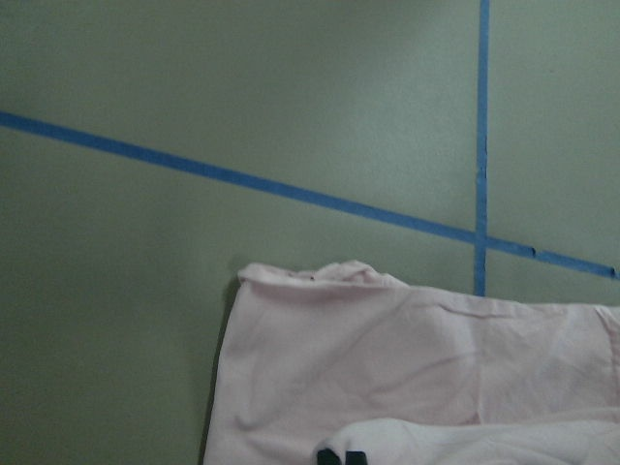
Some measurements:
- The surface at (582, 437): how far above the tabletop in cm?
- Roughly 3.0 cm.
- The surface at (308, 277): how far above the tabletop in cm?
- Roughly 0.0 cm.
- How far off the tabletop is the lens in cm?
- Roughly 30.0 cm.
